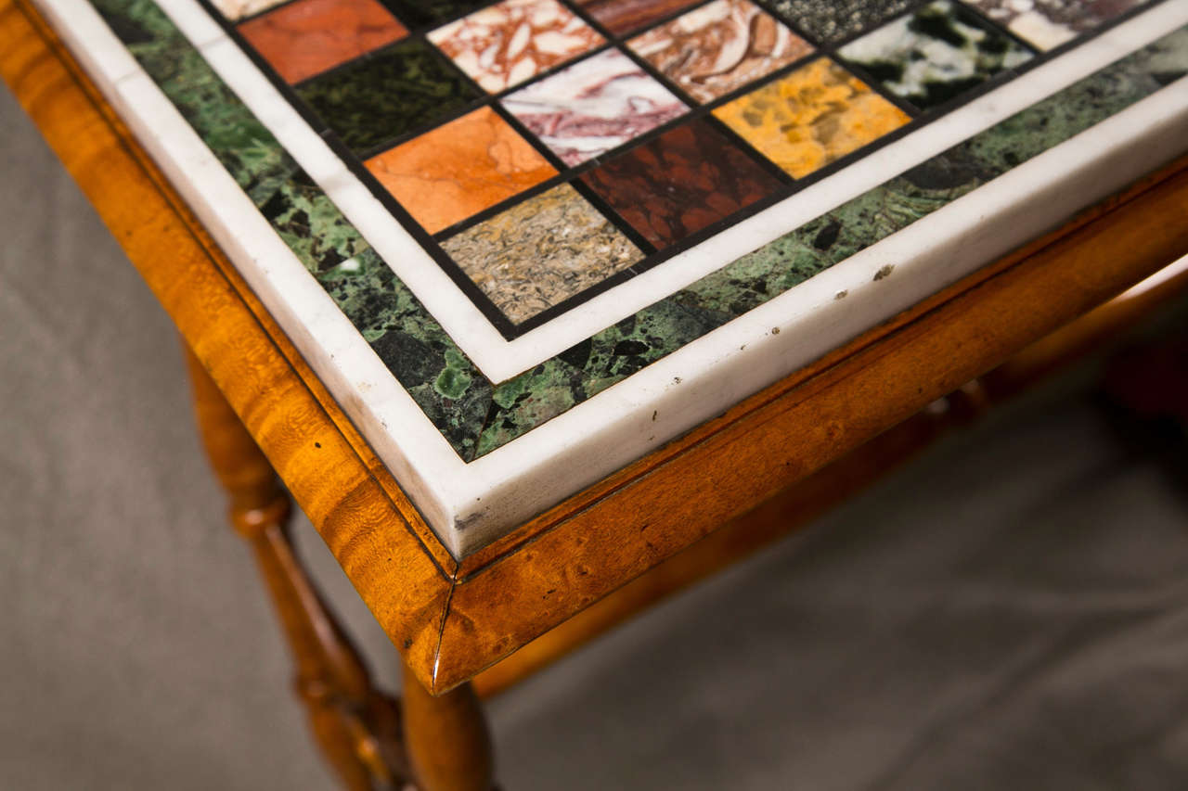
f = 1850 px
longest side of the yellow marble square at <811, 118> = 5.3 cm.
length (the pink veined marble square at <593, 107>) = 5.0 cm.
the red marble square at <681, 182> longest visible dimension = 5.3 cm.
